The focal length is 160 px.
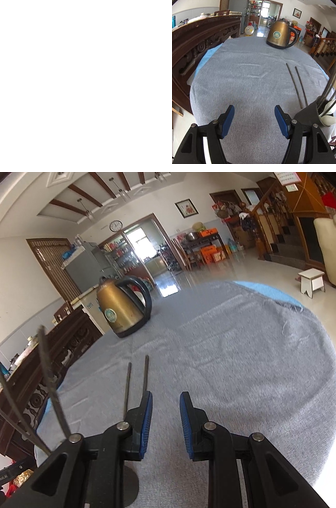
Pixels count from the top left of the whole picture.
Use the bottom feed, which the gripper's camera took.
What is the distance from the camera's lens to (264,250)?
2.264 metres

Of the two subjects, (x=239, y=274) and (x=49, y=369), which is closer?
(x=49, y=369)

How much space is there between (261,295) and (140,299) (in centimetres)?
41.9

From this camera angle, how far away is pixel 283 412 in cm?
14.1

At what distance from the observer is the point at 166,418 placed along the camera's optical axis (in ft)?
0.729

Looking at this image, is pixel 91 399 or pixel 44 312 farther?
pixel 44 312

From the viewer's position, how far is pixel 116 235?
3.698 meters

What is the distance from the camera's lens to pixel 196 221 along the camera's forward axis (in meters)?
3.658

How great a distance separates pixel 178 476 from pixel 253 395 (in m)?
0.145

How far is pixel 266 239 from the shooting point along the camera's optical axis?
6.823ft

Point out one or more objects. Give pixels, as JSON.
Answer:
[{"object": "small stool", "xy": [312, 280]}]

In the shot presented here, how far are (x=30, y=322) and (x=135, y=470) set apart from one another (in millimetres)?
2120

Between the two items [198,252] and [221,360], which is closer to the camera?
[221,360]

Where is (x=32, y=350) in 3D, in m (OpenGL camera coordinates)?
(-0.578, -0.029, -0.496)

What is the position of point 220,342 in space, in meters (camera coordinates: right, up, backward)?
(0.104, -0.004, -0.302)

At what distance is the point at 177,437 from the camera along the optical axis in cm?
18.8

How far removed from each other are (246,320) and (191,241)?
392.7 centimetres

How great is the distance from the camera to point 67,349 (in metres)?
0.720
